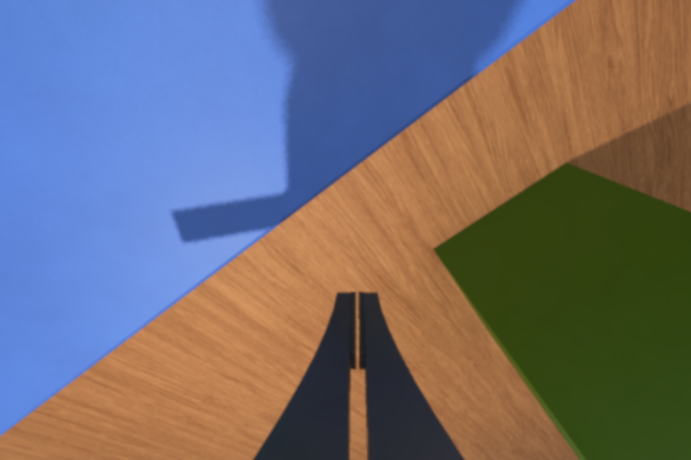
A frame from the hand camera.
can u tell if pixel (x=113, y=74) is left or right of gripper Left.
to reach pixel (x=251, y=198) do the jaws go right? No.
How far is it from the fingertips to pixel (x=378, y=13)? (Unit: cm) 9.5 cm.
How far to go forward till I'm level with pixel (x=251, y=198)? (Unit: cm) 1.1 cm.
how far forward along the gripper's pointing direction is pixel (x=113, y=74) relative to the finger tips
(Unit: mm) 8 mm.
